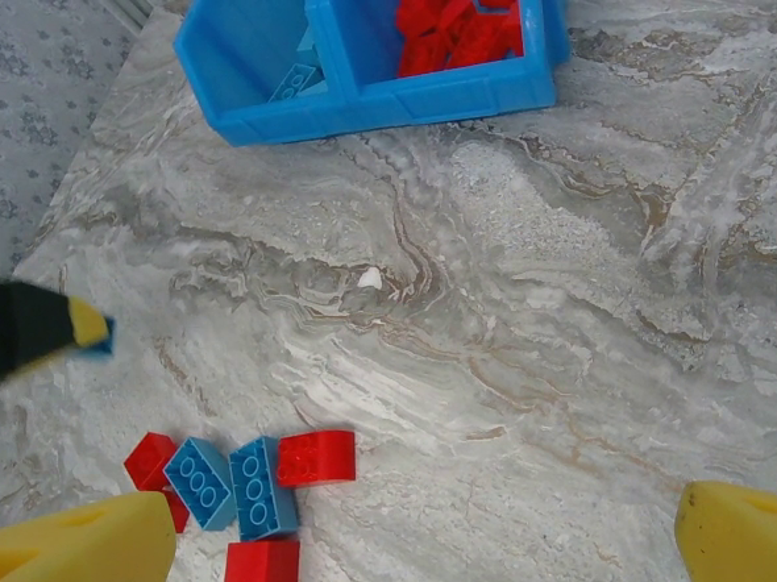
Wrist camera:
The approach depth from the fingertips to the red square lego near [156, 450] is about 23.5 centimeters.
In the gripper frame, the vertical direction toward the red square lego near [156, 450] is down.
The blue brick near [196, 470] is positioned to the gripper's left.
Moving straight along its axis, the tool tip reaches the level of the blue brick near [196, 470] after 21.3 centimeters.
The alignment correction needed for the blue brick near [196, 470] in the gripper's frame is 15.8 centimeters to the left and 18.2 centimeters down.
